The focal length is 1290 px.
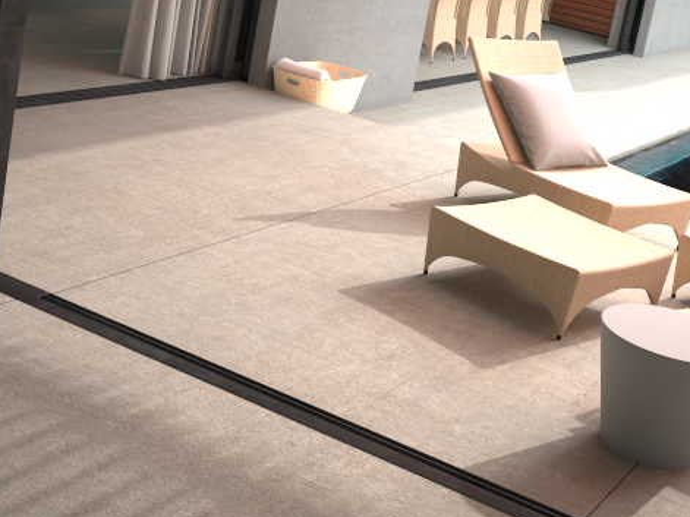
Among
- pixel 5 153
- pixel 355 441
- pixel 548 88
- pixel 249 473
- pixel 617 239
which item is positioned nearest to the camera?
pixel 249 473

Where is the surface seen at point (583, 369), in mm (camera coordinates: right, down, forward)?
(875, 404, 4775)

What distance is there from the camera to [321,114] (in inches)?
315

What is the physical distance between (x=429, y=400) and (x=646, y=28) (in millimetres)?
11998

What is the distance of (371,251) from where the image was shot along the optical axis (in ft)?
18.5

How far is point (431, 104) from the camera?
10.4 metres

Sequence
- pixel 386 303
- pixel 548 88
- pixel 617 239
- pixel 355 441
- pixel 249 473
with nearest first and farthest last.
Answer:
pixel 249 473 < pixel 355 441 < pixel 386 303 < pixel 617 239 < pixel 548 88

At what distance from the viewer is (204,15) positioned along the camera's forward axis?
27.0ft

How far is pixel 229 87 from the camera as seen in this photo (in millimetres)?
8277

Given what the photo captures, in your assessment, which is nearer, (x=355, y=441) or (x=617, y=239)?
(x=355, y=441)

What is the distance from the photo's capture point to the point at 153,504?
3.38 meters

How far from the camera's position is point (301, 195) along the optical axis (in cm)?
626

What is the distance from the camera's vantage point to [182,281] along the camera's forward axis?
4911 millimetres

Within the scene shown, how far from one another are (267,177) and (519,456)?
2.77m

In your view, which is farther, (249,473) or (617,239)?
(617,239)

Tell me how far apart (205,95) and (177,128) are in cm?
90

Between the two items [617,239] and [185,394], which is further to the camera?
[617,239]

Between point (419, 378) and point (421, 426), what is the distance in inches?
14.4

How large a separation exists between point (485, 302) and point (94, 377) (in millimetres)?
1848

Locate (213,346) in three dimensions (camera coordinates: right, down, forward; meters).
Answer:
(-0.44, 0.29, 4.41)

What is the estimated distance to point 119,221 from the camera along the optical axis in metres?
5.43

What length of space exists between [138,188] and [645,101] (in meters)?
7.66

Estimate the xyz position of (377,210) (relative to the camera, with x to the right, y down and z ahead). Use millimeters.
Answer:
(156, -234, 6244)
